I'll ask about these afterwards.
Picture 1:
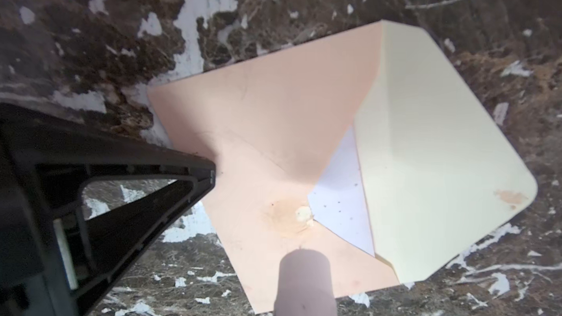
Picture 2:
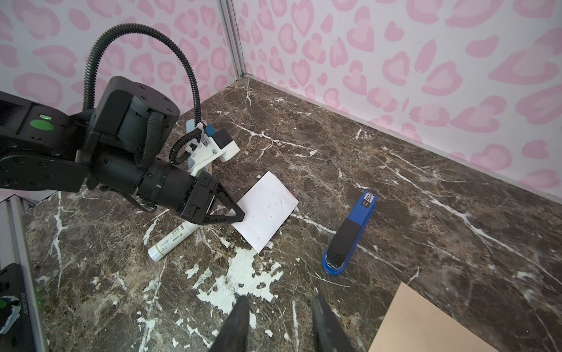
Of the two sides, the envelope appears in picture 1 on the right.
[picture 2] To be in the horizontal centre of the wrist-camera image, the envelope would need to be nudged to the left.
